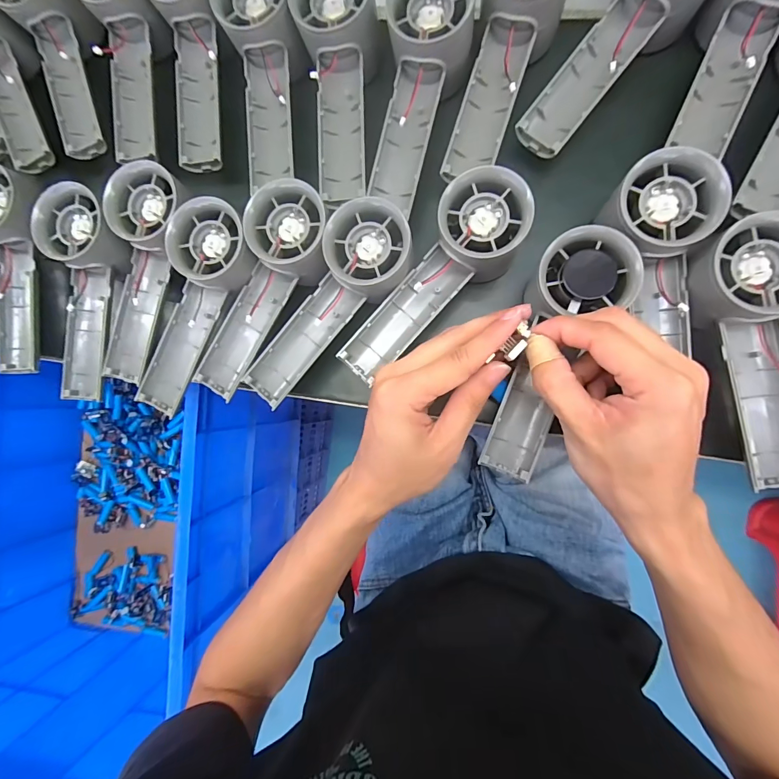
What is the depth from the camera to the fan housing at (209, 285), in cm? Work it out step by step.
Opposite edges: (234, 209), (136, 399)
True size across the line of sight ≈ 16.0 cm
Apparent size = √((234 - 136)² + (399 - 209)²) = 214 px
Focal length ≈ 390 px
Depth = focal length × true size / apparent size = 390 × 16.0 / 214 = 29.2 cm
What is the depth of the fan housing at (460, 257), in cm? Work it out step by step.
Opposite edges: (510, 169), (370, 384)
True size across the line of sight ≈ 18.0 cm
Apparent size = √((510 - 370)² + (384 - 169)²) = 257 px
Depth = focal length × true size / apparent size = 390 × 18.0 / 257 = 27.3 cm
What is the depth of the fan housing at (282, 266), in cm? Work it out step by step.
Opposite edges: (293, 177), (226, 400)
True size across the line of sight ≈ 16.9 cm
Apparent size = √((293 - 226)² + (400 - 177)²) = 233 px
Depth = focal length × true size / apparent size = 390 × 16.9 / 233 = 28.3 cm
